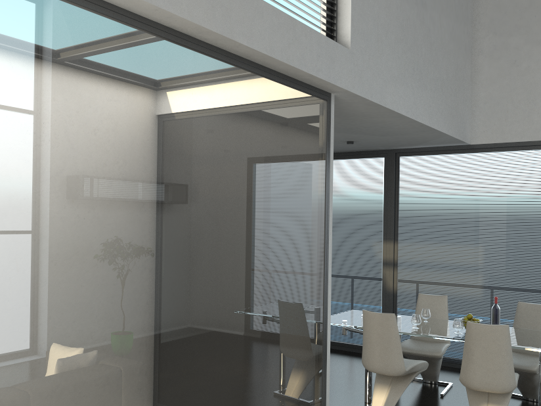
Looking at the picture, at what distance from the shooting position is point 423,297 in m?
6.46

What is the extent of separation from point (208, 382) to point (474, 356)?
8.22ft

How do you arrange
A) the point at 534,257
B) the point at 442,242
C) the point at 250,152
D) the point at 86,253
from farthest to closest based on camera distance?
the point at 442,242
the point at 534,257
the point at 250,152
the point at 86,253

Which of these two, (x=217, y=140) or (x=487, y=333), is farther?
(x=487, y=333)

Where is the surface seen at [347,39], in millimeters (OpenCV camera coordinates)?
(564, -1194, 4310)

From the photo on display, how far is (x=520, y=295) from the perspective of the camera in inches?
264

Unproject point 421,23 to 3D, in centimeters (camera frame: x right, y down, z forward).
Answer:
(142, -169, 557)

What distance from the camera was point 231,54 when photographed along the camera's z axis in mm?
3344

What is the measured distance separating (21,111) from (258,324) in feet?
6.36

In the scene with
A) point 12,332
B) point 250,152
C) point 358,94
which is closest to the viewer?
point 12,332

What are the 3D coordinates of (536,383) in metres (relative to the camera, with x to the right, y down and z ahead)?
(2.54, 1.72, 5.55)

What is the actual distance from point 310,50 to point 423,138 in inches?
125

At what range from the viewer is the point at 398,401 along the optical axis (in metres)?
5.65

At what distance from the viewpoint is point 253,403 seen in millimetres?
3525

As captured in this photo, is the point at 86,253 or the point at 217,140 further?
the point at 217,140

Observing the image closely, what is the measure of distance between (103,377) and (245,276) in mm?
1128

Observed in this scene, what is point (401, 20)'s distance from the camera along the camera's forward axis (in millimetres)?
5145

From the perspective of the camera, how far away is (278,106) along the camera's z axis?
377cm

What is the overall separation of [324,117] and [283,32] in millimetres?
911

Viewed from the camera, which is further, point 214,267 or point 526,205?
point 526,205

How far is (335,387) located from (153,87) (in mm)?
4305

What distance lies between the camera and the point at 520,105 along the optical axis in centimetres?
677

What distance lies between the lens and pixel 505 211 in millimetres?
6836
